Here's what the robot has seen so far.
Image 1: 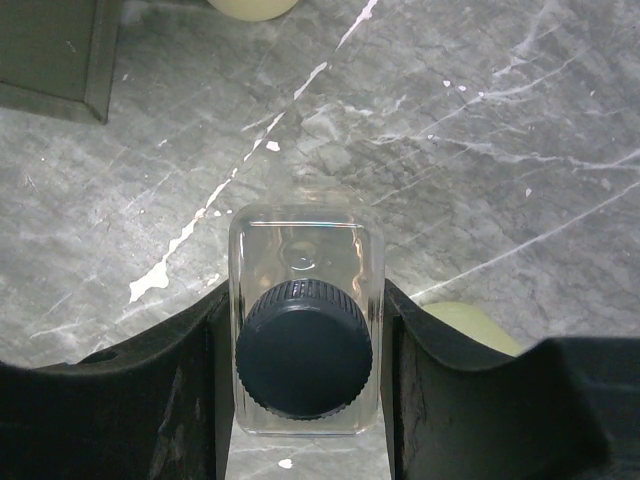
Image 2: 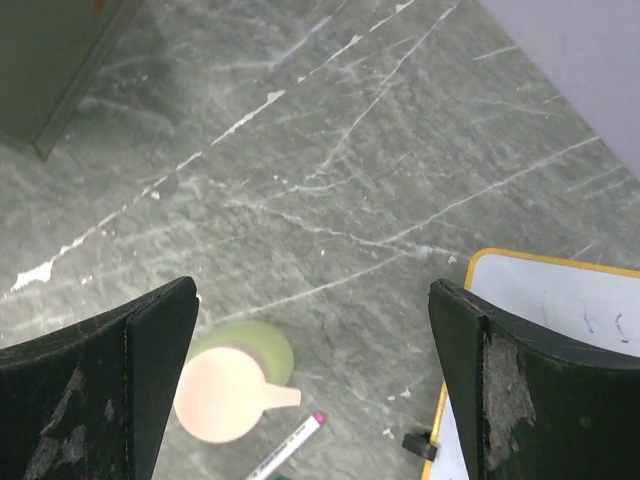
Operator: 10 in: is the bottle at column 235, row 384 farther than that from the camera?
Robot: No.
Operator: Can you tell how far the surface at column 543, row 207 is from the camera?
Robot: Somewhere near 17.8 in.
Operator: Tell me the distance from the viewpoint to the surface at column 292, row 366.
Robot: Close to 14.2 in.
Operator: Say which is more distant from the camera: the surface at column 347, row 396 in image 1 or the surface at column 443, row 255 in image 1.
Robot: The surface at column 443, row 255 in image 1 is further away.
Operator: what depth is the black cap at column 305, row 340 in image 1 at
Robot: That's 3.8 in.
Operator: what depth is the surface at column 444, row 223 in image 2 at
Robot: Its depth is about 17.0 in.
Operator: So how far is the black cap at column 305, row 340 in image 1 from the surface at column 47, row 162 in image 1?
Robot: It's about 10.3 in.
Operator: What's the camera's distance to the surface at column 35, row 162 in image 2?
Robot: About 15.0 in from the camera.
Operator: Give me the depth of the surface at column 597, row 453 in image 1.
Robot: About 1.6 in.
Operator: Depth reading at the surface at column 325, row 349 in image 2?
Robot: It's roughly 15.4 in from the lens.
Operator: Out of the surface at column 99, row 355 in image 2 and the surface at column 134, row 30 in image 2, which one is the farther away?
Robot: It would be the surface at column 134, row 30 in image 2.
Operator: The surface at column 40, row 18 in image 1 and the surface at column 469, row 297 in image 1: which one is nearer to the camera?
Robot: The surface at column 40, row 18 in image 1 is the nearer one.
